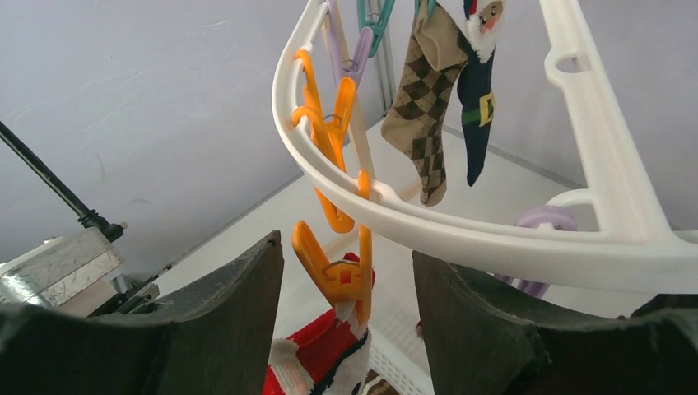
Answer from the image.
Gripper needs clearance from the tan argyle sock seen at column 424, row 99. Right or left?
left
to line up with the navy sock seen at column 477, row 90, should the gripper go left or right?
right
